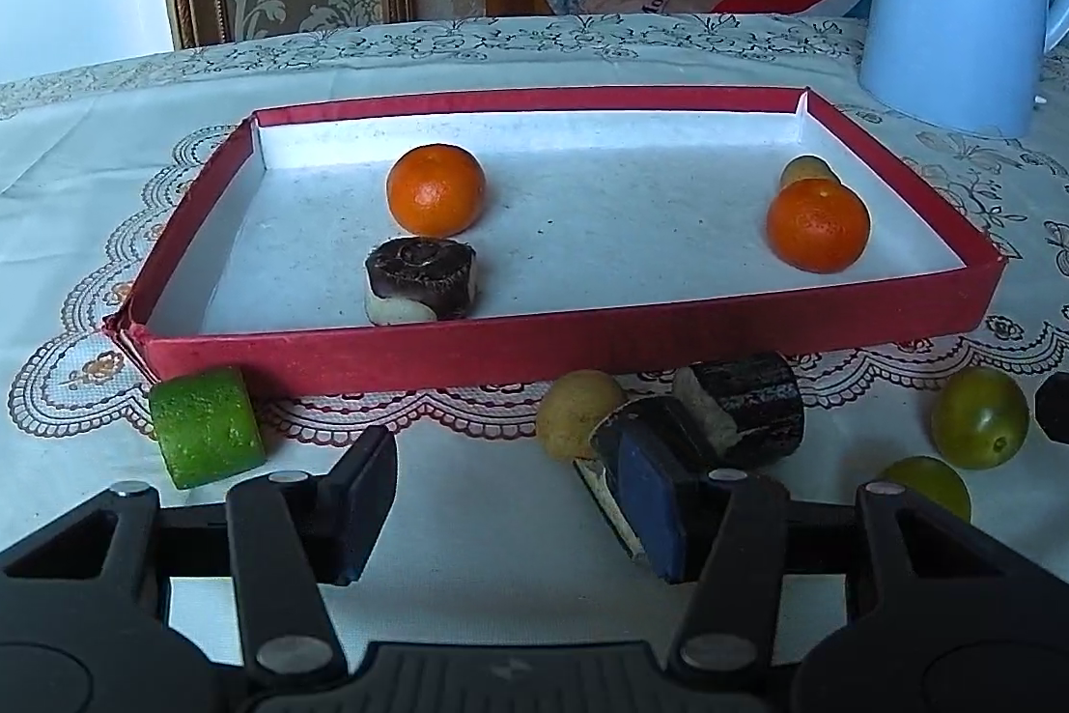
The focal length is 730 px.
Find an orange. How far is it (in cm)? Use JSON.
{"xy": [438, 181], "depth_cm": 29.8}
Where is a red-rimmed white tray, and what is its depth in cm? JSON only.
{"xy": [615, 238], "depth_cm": 31.2}
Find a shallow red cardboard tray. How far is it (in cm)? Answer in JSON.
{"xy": [497, 347], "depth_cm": 22.0}
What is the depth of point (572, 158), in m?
0.375
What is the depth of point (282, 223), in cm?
32.8
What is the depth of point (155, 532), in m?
0.084
